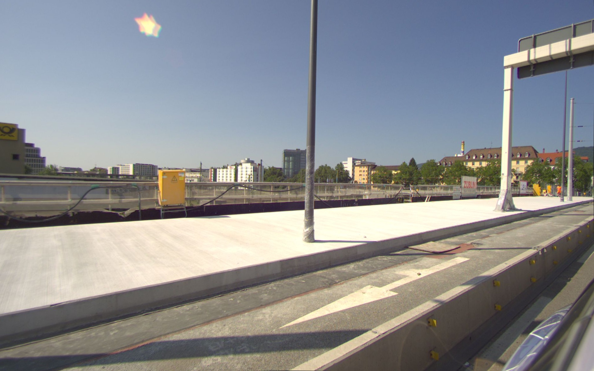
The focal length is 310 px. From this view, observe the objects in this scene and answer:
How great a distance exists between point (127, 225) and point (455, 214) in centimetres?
1179

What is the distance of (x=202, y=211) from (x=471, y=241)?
8.35 metres

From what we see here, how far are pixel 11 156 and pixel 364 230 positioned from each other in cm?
9276

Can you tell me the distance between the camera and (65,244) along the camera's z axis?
5.74 metres

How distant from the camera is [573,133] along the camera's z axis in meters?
29.8

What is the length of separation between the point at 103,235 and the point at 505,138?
58.2 ft

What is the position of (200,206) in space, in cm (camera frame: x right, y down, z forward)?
(-317, 80, 1057)

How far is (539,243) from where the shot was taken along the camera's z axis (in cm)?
777

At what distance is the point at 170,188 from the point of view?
955 cm

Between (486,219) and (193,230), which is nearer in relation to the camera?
(193,230)

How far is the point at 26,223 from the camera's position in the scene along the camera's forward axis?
302 inches

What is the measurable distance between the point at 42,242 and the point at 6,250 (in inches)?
25.4

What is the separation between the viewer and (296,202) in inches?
530

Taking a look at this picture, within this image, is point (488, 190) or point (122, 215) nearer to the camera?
point (122, 215)

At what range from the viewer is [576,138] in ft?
97.5

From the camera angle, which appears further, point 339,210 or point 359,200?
point 359,200

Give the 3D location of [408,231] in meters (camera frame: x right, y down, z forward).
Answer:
(3.05, 1.27, 8.14)

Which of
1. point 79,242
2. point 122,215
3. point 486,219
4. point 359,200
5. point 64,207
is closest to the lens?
point 79,242

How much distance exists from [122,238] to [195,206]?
4.08 metres

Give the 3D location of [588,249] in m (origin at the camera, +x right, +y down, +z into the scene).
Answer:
(6.81, 1.51, 7.07)

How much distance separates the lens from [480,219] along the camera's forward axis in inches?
442

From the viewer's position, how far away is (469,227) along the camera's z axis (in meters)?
10.4

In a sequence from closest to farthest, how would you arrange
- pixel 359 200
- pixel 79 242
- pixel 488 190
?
pixel 79 242 → pixel 359 200 → pixel 488 190
